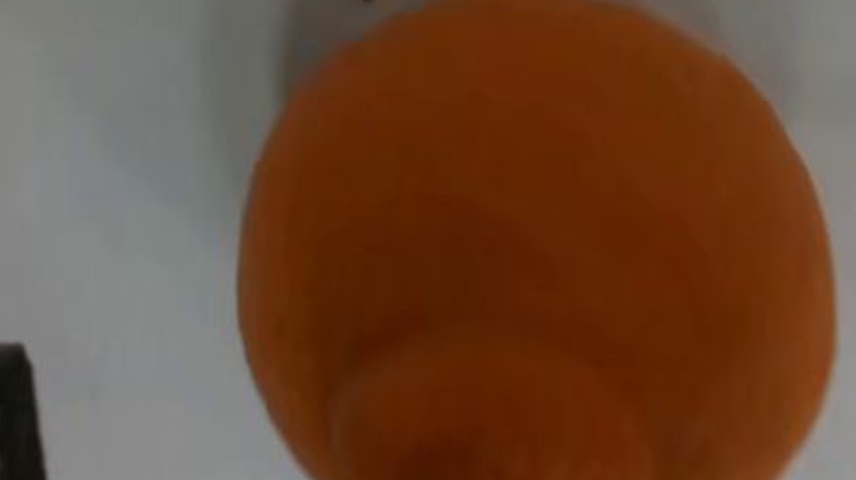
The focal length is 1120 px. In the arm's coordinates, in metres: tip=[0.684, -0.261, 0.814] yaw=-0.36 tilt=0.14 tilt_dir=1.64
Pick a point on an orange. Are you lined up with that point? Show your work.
Orange: at (533, 279)
Where the gripper would land: (462, 426)
Offset right in the picture ≈ 0.007 m
Offset up in the picture ≈ 0.011 m
Picture right, in the arm's axes = (cos(yaw), sin(yaw)) = (cos(-0.36), sin(-0.36)) = (0.936, -0.352)
Picture up, in the arm's axes = (-sin(yaw), cos(yaw)) = (0.352, 0.936)
Move = offset right × picture right + offset up × picture up = 0.007 × (0.936, -0.352) + 0.011 × (0.352, 0.936) = (0.010, 0.008) m
New position = tip + move = (0.684, -0.261) + (0.010, 0.008) = (0.694, -0.253) m
Length of the move = √(0.010² + 0.008²) = 0.013 m
Lined up (within 0.02 m)? 0.013 < 0.02, so yes
